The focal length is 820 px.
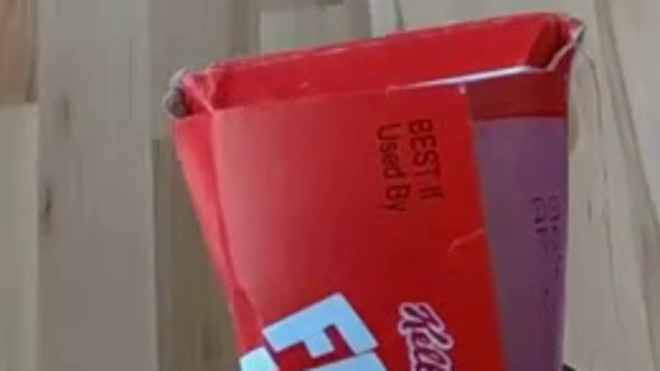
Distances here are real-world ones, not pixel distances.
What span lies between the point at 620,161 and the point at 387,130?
261 millimetres

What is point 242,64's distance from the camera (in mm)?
79

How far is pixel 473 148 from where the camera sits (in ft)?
0.227

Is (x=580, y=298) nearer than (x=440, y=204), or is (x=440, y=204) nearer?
(x=440, y=204)

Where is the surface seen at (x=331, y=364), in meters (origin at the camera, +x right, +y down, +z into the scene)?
(0.000, 0.016, 0.070)

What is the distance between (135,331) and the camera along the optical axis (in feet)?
0.978

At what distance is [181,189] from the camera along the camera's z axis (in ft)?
1.028

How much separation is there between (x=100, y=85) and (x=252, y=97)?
26.6cm

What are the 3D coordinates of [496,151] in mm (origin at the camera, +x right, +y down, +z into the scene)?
(14, -3, 71)

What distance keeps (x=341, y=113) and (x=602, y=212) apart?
254 mm

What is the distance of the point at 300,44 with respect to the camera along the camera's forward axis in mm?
330

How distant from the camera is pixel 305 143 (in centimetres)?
7.2

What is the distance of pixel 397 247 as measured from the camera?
0.069 m

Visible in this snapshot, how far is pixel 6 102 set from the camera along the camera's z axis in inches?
12.90

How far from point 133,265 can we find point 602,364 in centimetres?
17.5

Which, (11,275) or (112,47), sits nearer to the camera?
(11,275)

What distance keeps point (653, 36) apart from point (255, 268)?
29.2 centimetres

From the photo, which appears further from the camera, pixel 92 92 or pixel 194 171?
pixel 92 92

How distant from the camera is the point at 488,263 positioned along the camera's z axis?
0.225ft

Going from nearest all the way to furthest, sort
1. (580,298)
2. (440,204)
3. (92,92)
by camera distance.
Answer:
1. (440,204)
2. (580,298)
3. (92,92)

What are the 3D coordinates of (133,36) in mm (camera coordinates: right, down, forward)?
(-78, -58, 334)

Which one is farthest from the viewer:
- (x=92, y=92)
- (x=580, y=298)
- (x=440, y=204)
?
(x=92, y=92)

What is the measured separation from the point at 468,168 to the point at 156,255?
251 mm
